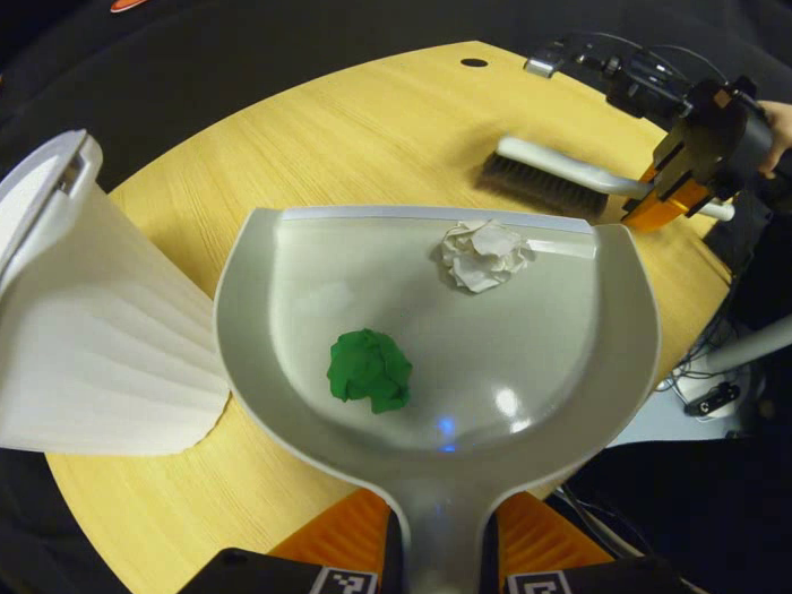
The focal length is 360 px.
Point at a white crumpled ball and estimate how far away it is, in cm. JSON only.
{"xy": [483, 255], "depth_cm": 16.3}
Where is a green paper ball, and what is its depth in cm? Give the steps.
Position in the image: (370, 369)
Edges: (329, 367), (410, 375)
Size in pixels = sqrt((410 - 329)^2 + (375 - 367)^2) = 81 px
Physical size: about 3.6 cm
Distance = focal length * physical size / size in pixels = 360 * 3.6 / 81 = 16.0 cm
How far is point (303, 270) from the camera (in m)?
0.175
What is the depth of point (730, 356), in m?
1.019
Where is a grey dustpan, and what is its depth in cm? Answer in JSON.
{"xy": [573, 371], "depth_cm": 15.6}
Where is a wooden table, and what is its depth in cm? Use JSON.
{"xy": [346, 145], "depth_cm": 34.4}
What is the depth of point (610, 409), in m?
0.129
